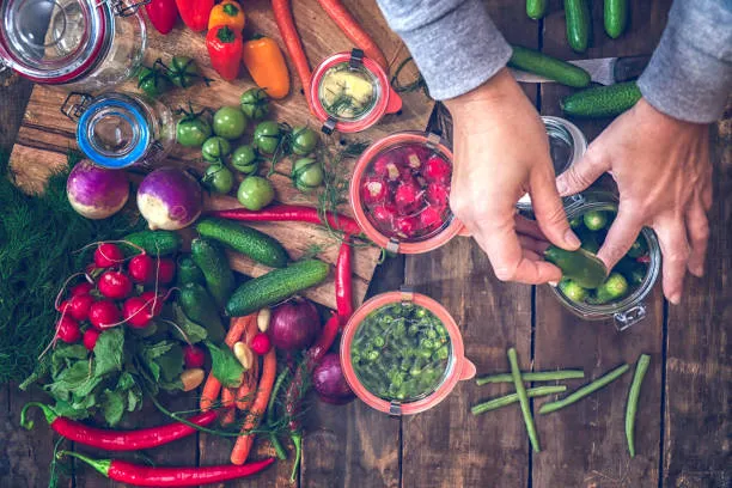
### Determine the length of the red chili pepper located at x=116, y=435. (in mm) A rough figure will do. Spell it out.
one hundred eighty millimetres

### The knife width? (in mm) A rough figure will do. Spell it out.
twenty-four millimetres

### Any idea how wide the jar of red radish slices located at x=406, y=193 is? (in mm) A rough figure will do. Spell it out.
one hundred seven millimetres

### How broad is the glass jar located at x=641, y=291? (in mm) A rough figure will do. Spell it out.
ninety-nine millimetres

